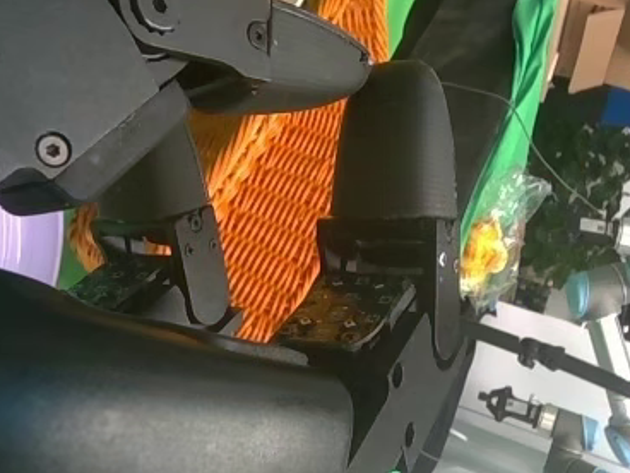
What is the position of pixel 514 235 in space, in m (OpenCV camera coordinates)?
(0.371, -0.001, 1.213)

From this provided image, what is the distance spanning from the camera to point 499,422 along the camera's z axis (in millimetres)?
1477

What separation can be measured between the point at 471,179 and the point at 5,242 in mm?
910

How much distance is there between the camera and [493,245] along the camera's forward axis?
1.162 meters

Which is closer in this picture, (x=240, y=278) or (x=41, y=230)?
(x=41, y=230)

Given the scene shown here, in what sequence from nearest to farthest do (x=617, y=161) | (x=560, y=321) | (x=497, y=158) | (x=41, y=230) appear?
(x=41, y=230)
(x=497, y=158)
(x=560, y=321)
(x=617, y=161)

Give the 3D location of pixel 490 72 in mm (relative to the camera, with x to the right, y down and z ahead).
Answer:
(329, -306, 1217)

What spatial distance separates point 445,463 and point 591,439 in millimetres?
371

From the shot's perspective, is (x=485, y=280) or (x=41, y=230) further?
(x=485, y=280)

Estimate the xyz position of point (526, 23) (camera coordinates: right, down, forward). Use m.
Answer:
(0.409, -0.413, 1.251)

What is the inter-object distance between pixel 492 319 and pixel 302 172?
155.3cm

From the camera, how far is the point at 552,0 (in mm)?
1301

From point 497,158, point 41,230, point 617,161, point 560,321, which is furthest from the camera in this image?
point 617,161

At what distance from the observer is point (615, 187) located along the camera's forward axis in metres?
4.412

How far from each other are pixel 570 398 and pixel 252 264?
1610mm

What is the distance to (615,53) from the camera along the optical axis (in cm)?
246.4

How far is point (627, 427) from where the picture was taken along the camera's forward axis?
5.203ft

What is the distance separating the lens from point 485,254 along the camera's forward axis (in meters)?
1.155

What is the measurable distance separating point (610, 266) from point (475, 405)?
1.565 ft

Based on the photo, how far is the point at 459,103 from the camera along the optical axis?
3.891ft

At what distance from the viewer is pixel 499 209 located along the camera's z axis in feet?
3.873

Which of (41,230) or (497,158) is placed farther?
(497,158)

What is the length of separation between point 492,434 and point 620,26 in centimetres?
166.2
